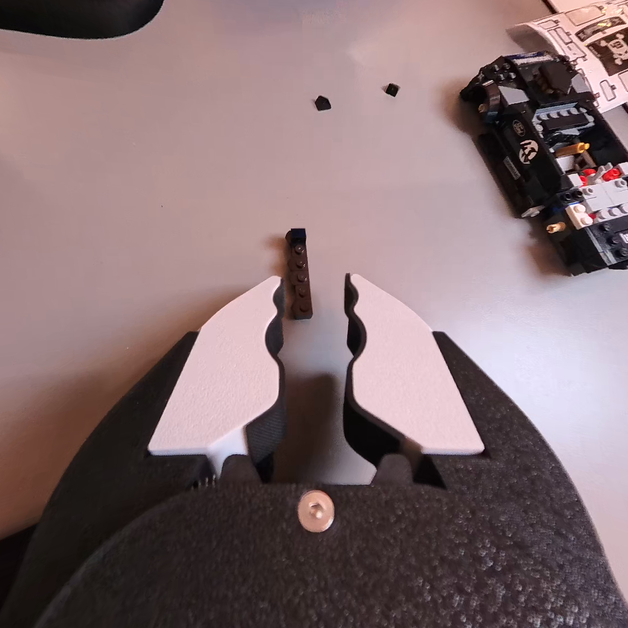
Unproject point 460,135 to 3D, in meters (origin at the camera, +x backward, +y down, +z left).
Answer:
(-0.205, -0.127, -0.104)

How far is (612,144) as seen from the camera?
0.182m

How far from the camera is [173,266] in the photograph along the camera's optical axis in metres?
0.163

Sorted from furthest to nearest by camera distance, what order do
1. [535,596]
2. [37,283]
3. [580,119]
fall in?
[580,119] → [37,283] → [535,596]

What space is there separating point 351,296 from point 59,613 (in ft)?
0.324

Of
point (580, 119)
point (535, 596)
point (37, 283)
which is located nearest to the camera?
point (535, 596)

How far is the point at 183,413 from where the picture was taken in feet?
0.233

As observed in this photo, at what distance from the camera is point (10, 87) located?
0.181m

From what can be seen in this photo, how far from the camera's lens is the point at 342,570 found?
0.149ft

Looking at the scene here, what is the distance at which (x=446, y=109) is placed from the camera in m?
0.210

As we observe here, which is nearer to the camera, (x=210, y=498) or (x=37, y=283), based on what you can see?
(x=210, y=498)

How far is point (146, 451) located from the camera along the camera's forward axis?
64 millimetres

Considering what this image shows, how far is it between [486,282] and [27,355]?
24.3 cm

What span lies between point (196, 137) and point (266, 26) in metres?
0.114

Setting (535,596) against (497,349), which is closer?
(535,596)

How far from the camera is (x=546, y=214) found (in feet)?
0.620

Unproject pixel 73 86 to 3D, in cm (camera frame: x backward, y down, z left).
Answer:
(-18.5, -14.5, 15.1)

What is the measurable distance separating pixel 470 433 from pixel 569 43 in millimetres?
327

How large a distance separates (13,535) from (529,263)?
284mm

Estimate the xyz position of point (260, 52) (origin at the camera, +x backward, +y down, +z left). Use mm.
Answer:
(-207, -188, 38)

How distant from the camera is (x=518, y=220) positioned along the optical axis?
0.191 meters

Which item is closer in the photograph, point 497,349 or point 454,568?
point 454,568

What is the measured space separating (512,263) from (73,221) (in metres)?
0.255
